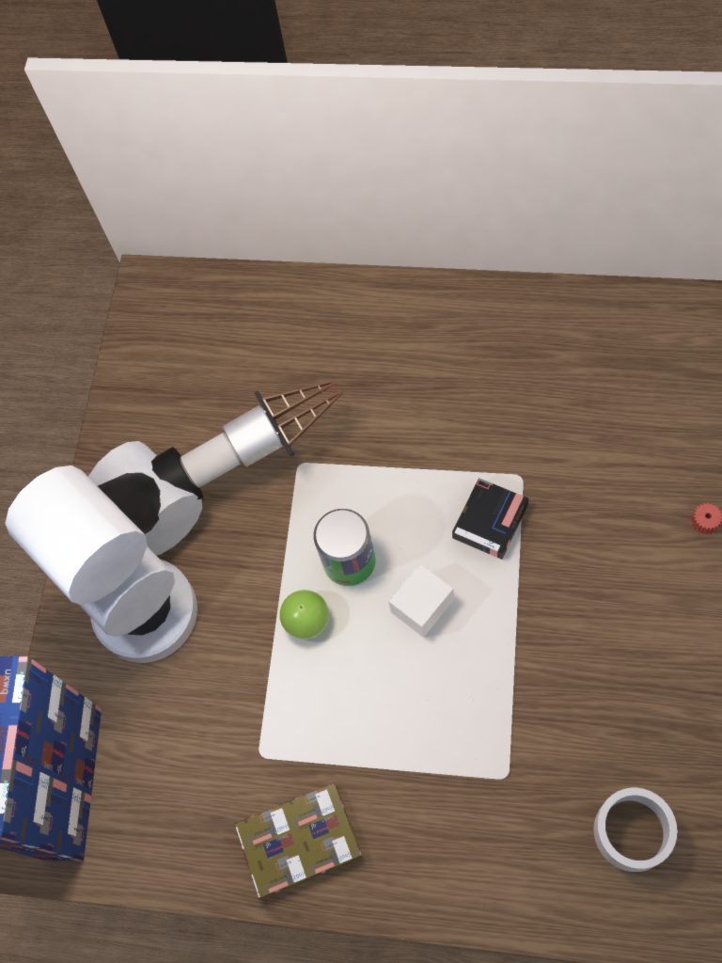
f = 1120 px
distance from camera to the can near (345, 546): 146 centimetres
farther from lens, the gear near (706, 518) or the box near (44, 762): the gear
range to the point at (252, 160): 156 centimetres
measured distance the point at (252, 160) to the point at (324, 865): 95 centimetres
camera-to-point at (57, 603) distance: 158 centimetres
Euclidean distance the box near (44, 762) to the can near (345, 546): 45 centimetres
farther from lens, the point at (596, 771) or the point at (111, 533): the point at (596, 771)
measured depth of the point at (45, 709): 131 centimetres
